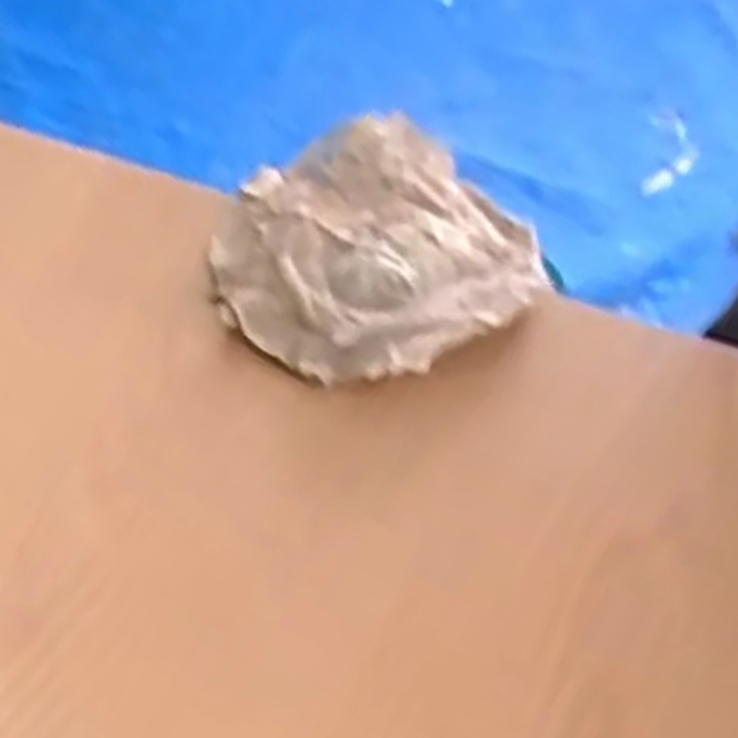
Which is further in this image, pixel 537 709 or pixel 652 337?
pixel 652 337

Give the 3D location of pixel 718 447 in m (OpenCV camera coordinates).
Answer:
(0.168, 0.041, 0.641)

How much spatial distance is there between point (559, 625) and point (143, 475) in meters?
0.214

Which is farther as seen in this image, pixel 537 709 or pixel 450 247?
pixel 450 247

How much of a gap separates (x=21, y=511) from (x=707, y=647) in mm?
329

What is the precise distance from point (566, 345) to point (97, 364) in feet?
0.803

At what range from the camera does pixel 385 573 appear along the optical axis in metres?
0.605

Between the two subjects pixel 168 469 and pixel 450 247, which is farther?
pixel 450 247

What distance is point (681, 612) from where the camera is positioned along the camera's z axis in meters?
0.580

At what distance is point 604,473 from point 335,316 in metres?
0.158

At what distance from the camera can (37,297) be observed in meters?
0.700

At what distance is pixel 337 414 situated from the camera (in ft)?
2.119

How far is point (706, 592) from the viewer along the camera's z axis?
58.6 centimetres

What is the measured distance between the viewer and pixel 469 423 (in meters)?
0.644

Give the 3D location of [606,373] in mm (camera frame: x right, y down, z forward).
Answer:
(120, 5, 674)

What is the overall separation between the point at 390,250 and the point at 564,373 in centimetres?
11.5

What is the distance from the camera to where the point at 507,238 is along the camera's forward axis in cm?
74.4

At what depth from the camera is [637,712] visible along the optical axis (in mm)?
560

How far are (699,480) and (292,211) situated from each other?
25.8 centimetres

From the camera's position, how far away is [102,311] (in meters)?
0.691

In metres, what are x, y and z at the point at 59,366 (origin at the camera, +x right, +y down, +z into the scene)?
(-0.166, -0.002, 0.668)
